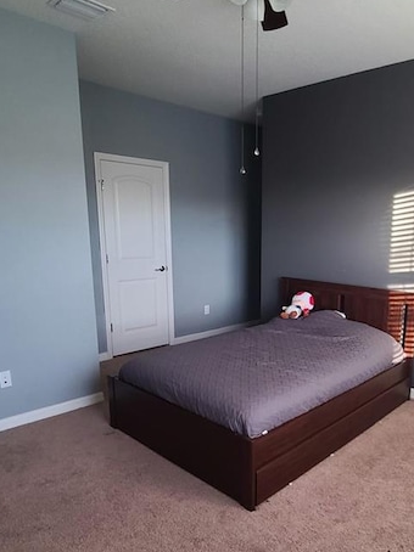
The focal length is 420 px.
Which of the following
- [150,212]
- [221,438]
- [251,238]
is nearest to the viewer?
[221,438]

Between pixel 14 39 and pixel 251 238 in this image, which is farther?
pixel 251 238

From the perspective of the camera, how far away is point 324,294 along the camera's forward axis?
150 inches

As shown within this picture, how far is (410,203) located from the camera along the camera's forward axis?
3.25 meters

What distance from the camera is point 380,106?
11.2ft

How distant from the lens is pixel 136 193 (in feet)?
15.3

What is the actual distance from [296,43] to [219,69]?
821mm

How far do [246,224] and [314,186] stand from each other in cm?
177

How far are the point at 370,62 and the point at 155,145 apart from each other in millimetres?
2338

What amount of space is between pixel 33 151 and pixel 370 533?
3.08 meters

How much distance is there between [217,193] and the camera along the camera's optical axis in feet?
17.4

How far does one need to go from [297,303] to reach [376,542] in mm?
2291

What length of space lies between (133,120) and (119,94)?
0.26 metres

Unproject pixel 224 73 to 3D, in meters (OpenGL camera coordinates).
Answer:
(0.19, 1.71, -3.79)

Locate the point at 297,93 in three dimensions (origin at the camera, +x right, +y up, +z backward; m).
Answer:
(0.90, 1.72, -4.07)

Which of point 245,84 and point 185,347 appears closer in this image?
point 185,347

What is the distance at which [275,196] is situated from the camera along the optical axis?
4357 millimetres

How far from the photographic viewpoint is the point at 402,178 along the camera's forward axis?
329cm

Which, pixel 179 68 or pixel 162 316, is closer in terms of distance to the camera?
pixel 179 68

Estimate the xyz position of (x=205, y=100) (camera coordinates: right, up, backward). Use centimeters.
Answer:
(4, 181, -464)

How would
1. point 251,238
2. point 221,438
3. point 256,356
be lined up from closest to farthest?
1. point 221,438
2. point 256,356
3. point 251,238

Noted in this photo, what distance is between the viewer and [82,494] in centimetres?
231

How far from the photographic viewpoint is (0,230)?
3.04 meters
